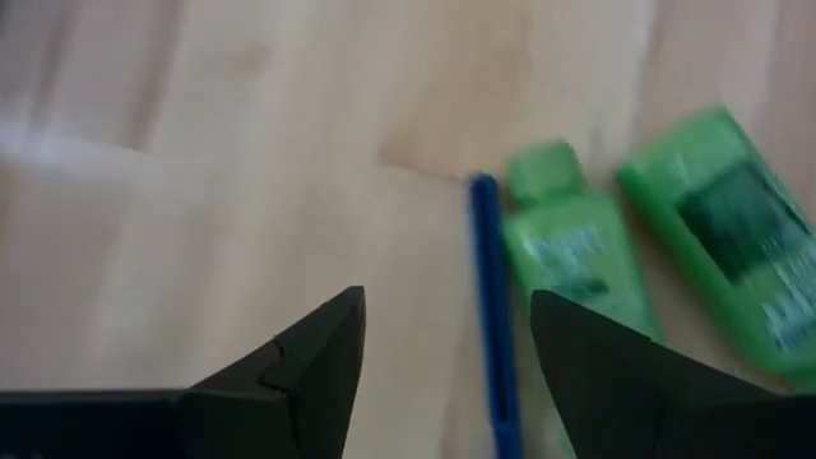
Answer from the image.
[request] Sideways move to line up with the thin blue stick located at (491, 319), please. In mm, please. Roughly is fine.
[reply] right by 17
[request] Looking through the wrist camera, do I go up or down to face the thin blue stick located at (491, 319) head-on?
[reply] down
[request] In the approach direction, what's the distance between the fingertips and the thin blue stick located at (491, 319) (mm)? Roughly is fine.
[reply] 27
